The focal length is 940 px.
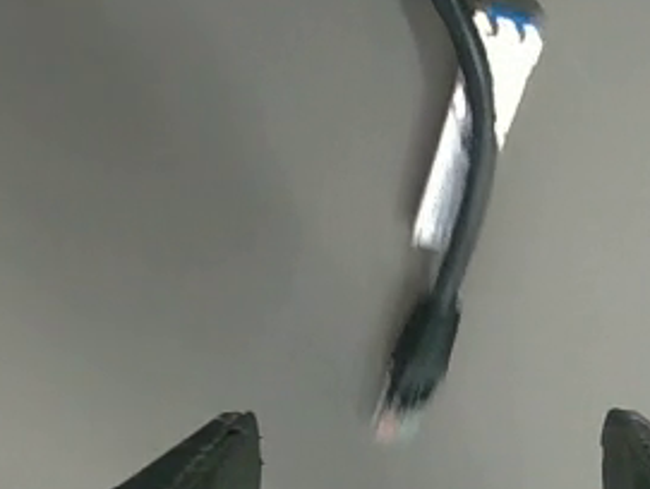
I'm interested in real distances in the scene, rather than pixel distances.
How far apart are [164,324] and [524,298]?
92 mm

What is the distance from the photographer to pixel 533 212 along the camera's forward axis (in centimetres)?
22.9

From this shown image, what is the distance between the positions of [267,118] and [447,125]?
0.134ft

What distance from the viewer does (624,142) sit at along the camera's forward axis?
22.1 centimetres

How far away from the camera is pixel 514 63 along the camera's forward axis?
209mm

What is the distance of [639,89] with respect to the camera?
0.709 ft

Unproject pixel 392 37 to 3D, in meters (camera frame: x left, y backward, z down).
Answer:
(-0.015, -0.211, -0.046)

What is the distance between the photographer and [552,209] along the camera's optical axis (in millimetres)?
229

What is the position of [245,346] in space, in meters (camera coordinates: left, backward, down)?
(0.020, -0.243, 0.026)

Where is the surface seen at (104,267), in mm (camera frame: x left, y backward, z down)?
(53, -233, 6)

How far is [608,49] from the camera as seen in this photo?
0.21 m

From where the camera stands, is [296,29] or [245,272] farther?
[245,272]

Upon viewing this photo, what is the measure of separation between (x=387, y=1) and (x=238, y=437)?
4.44 inches

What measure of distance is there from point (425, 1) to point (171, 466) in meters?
0.13

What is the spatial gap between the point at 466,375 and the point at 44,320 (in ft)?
0.36

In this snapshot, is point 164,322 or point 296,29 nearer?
point 296,29

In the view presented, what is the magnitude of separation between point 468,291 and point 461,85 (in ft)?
0.18

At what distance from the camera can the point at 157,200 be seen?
226 millimetres

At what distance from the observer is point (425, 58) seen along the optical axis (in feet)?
0.70

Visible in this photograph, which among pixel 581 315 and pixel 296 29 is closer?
pixel 296 29

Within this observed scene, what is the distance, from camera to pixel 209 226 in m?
0.23
